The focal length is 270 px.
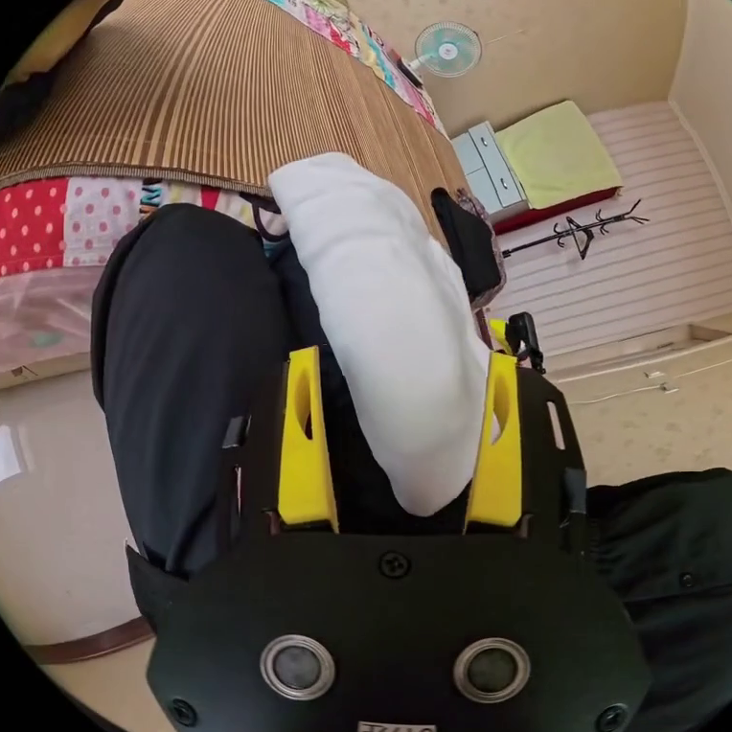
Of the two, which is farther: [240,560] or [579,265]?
[579,265]

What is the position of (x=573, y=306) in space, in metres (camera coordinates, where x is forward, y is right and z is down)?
(2.054, 1.975, -0.571)

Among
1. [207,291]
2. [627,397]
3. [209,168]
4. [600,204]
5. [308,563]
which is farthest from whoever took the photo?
[600,204]

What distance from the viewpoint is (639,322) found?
1.660m

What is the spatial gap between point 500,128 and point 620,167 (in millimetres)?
1262

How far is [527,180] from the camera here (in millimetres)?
1747

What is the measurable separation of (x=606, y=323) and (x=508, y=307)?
1.038 metres

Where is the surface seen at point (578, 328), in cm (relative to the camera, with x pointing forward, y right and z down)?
(208.2, 204.8, -35.8)

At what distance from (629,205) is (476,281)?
2.385 meters

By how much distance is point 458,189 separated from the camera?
3.257 feet

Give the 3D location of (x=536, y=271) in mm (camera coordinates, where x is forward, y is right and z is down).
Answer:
(2192, 1640, -926)

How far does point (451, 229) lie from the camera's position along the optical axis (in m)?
0.754

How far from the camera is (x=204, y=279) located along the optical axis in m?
0.177

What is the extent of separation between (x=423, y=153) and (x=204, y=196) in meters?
0.927

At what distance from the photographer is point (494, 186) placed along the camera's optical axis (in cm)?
184.1

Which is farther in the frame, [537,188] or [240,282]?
[537,188]

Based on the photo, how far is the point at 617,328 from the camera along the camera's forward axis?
182.0 centimetres

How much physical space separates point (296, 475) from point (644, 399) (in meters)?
1.539

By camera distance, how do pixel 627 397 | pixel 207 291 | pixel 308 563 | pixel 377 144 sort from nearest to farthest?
pixel 308 563, pixel 207 291, pixel 377 144, pixel 627 397

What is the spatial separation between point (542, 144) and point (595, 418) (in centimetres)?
236.9

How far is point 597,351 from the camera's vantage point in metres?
1.965

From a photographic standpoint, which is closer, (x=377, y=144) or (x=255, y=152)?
(x=255, y=152)

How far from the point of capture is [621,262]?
1.636 meters
